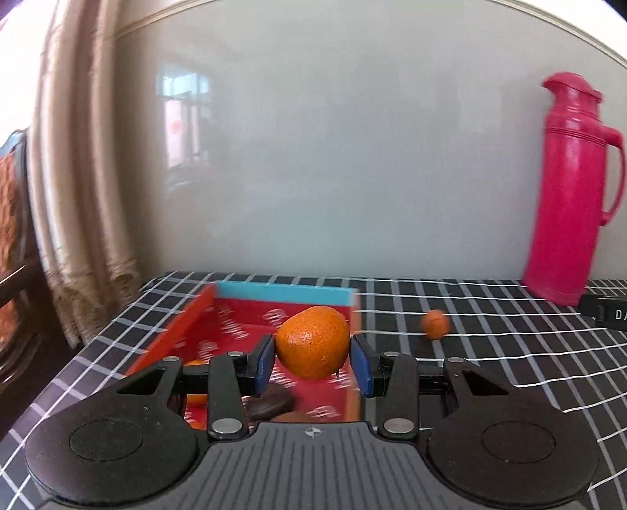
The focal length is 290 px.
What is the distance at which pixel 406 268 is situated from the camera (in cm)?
49.8

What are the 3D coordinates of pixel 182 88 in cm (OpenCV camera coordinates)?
(-24.1, -33.4, 42.3)

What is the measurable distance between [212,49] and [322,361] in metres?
0.541

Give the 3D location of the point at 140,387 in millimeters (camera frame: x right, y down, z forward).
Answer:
(-56, 37, 77)

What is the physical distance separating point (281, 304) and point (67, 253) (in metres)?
0.430

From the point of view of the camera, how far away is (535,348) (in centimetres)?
27.8

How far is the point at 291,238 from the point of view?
50.8cm

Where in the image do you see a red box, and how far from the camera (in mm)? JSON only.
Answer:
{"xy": [235, 325], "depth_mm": 349}

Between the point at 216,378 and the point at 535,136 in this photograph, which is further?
the point at 535,136

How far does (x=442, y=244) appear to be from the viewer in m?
0.473

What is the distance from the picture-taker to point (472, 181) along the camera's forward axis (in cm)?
42.5

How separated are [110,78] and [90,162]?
168mm

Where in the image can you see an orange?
[313,341]

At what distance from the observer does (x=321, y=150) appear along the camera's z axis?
444mm

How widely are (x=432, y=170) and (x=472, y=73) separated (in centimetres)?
19.6

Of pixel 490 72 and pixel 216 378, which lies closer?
pixel 216 378

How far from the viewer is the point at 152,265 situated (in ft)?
1.865

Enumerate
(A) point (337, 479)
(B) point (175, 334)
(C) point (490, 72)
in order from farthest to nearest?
(C) point (490, 72)
(B) point (175, 334)
(A) point (337, 479)

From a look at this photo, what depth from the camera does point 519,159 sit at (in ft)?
1.290
